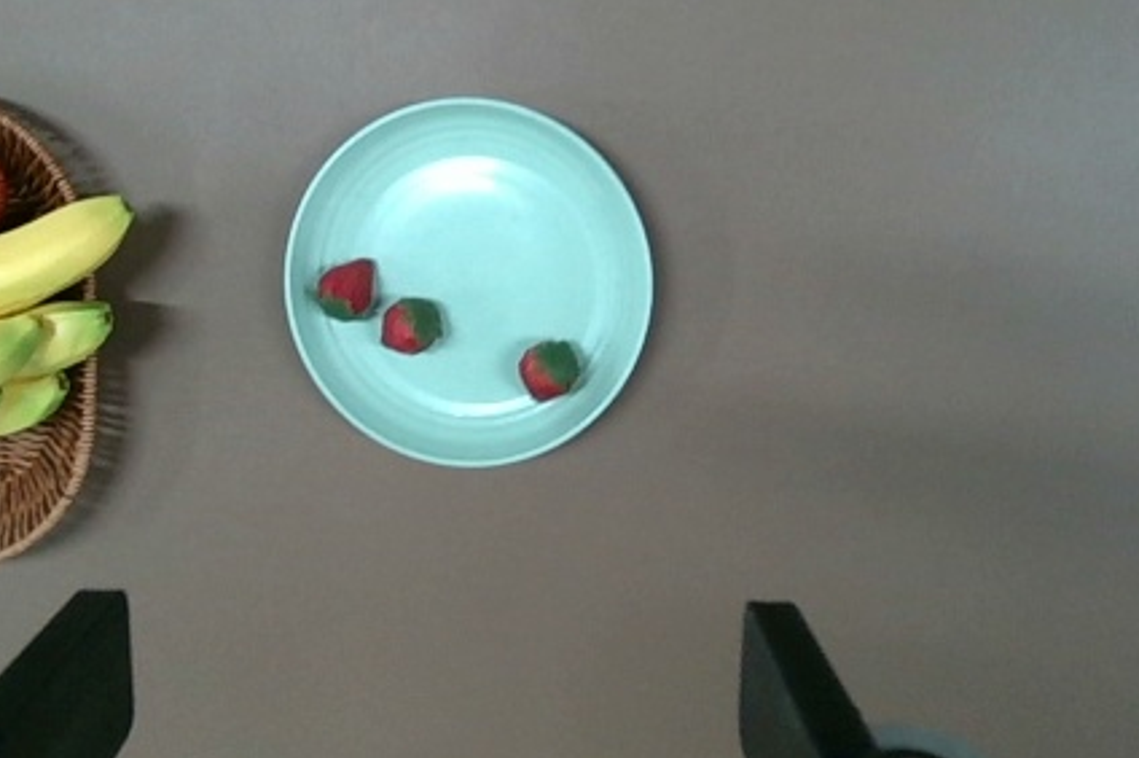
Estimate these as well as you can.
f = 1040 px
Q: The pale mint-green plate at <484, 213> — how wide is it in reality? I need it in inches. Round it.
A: 8
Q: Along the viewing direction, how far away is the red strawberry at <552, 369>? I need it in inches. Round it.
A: 22
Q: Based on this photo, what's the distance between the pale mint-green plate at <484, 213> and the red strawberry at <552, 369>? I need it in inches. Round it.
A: 4
